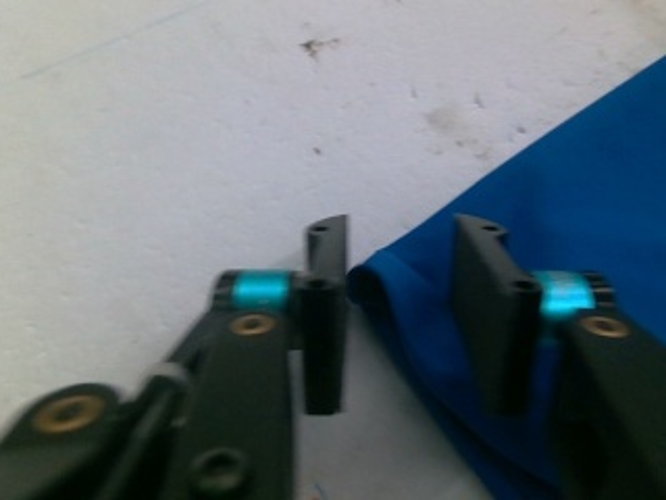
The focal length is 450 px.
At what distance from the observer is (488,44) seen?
155 mm

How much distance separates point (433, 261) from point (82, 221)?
9.1 centimetres

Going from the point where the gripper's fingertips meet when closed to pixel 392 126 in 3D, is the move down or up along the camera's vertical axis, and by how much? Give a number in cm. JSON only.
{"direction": "up", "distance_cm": 4.0}

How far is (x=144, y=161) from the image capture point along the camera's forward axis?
0.431 ft

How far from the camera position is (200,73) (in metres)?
0.15

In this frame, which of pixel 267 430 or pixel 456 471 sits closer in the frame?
pixel 267 430

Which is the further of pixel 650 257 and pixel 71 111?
pixel 71 111

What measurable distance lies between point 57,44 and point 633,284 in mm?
184

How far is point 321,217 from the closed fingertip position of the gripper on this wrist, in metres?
0.03

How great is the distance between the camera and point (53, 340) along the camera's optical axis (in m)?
0.11

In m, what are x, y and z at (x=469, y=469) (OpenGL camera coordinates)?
(0.026, -0.042, -0.084)

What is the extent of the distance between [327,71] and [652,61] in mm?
115

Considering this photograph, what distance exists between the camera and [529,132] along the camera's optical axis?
0.444 feet

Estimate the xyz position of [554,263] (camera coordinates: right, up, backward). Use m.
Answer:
(0.053, -0.003, -0.104)

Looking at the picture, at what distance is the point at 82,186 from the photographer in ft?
0.42

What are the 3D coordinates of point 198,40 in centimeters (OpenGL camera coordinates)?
(-4.5, 7.0, -15.4)

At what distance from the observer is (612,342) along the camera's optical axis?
65mm

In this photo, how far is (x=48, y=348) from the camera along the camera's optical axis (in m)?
0.11

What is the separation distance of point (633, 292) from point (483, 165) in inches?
2.03

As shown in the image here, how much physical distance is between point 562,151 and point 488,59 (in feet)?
0.16

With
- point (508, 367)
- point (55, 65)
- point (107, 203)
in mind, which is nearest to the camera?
point (508, 367)

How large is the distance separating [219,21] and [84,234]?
0.09 meters

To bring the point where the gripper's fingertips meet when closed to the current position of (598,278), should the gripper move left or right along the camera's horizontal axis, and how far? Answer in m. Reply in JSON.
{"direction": "right", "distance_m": 0.032}

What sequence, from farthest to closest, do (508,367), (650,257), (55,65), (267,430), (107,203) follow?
(55,65) → (107,203) → (650,257) → (508,367) → (267,430)

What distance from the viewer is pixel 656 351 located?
6.3 cm

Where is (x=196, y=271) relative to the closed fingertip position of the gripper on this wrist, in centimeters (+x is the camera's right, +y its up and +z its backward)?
(-5.1, -0.4, -0.5)

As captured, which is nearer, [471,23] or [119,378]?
[119,378]
